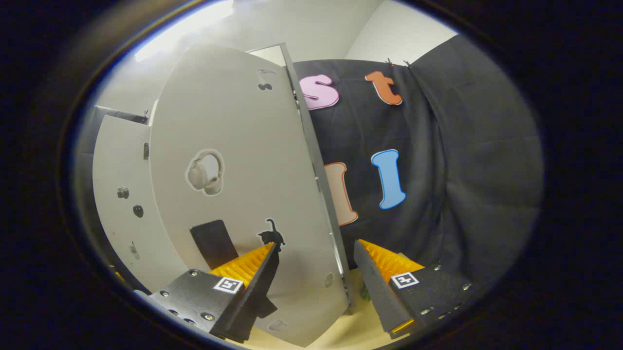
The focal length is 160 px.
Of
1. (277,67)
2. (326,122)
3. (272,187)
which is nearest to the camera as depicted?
(272,187)

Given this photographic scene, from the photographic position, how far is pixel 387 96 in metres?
0.679

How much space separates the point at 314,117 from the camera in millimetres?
664

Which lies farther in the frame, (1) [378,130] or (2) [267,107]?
(1) [378,130]

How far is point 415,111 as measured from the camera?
684 mm

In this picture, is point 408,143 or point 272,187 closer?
point 272,187

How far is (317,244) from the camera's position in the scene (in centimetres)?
25.9

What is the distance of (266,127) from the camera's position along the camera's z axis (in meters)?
0.206

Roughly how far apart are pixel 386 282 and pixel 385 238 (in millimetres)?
785

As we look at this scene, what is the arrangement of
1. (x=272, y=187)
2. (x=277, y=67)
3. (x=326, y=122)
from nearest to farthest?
(x=272, y=187) → (x=277, y=67) → (x=326, y=122)

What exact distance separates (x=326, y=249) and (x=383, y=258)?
20.5 cm

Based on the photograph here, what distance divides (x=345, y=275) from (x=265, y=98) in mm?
461

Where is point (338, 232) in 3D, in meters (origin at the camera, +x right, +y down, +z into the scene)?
(0.057, 0.131, 0.316)

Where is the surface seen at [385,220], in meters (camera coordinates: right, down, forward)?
(0.374, 0.244, 0.705)

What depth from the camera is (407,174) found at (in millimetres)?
696

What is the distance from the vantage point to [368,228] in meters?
0.704

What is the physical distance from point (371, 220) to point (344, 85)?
794mm

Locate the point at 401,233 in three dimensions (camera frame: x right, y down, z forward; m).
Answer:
(0.492, 0.341, 0.714)

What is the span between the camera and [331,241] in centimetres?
30.8

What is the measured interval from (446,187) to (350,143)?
713 millimetres

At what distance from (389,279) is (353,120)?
28.81 inches

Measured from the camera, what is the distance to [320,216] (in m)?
0.291

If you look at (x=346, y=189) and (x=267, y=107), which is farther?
(x=346, y=189)
